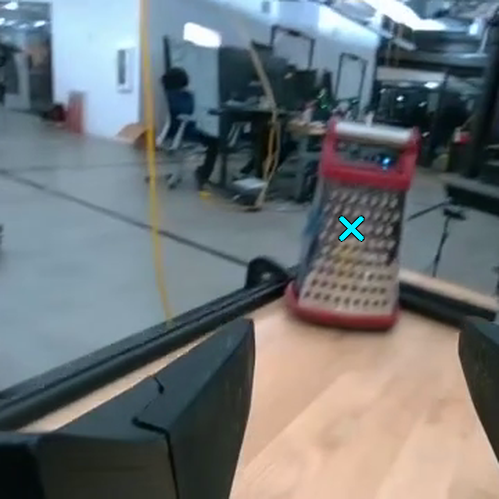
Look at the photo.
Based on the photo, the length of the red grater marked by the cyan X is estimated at two hundred fifty millimetres.
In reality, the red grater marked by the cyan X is one hundred sixteen millimetres wide.
